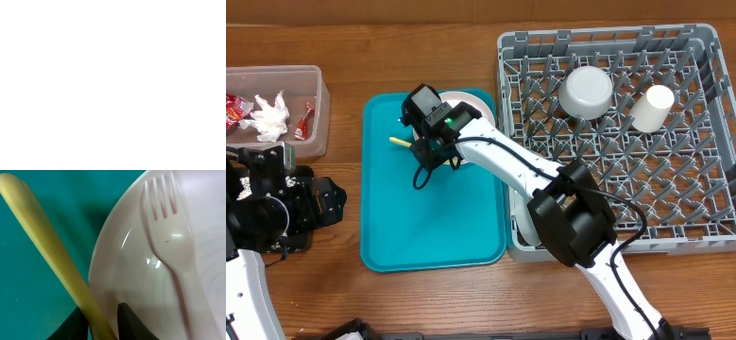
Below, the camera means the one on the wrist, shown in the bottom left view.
(1) If I'm looking through this camera, how far away is the white plastic fork at <174, 250>?
(a) 5.6 cm (b) 10.5 cm (c) 3.0 cm
Solution: b
(2) Can you tell me whether the surface at <9, 199> or the surface at <125, 206> is closer to the camera?
(a) the surface at <9, 199> (b) the surface at <125, 206>
Solution: a
(3) I'd like the distance from the camera to the glossy pale pink plate at <217, 265>.
(a) 10.7 cm (b) 5.5 cm (c) 2.8 cm
Solution: a
(4) How far off is the surface at <127, 323> from whoever took this picture?
(a) 6.7 cm (b) 4.2 cm
Solution: a
(5) What's the distance to the surface at <3, 317> from the camera position?
(a) 7.4 cm (b) 20.0 cm (c) 12.2 cm (d) 32.9 cm
Solution: c
(6) How far does the surface at <218, 302> lie from the point of view of this shot?
(a) 15.6 cm (b) 10.8 cm (c) 22.5 cm
Solution: b
(7) Has the surface at <94, 264> got more than 14 cm of space between it and the camera?
(a) Yes (b) No
Solution: b
(8) Based on this photo, what's the distance between the white plastic fork at <174, 250> and the glossy pale pink plate at <217, 265>?
(a) 3.1 cm (b) 8.4 cm (c) 5.1 cm
Solution: a
